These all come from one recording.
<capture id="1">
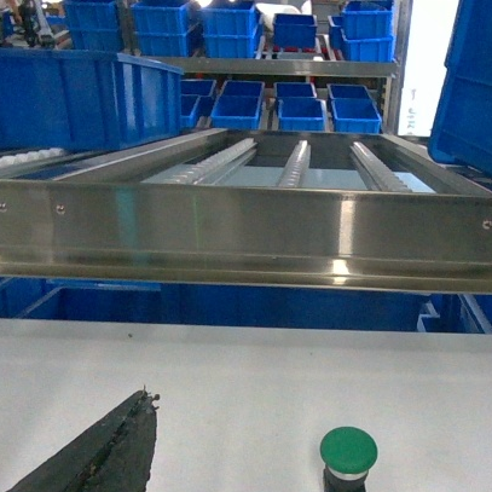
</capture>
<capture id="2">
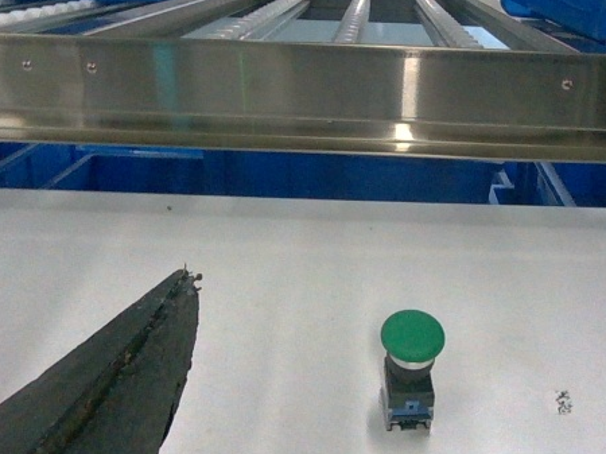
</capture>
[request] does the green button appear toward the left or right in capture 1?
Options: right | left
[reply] right
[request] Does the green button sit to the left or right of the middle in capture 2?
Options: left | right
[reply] right
